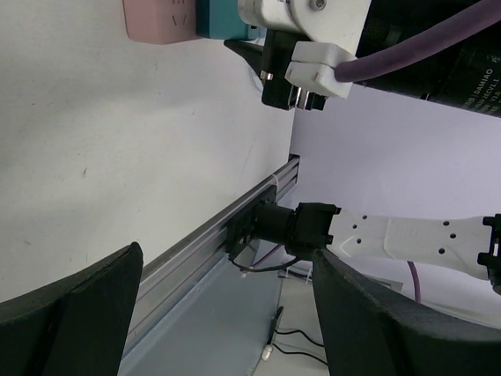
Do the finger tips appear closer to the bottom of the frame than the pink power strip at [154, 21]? Yes.
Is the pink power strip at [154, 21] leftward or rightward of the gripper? Left!
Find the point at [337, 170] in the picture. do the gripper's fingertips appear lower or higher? The gripper's fingertips are lower in the picture.
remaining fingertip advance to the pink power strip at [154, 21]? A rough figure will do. 16 cm in the pointing direction.
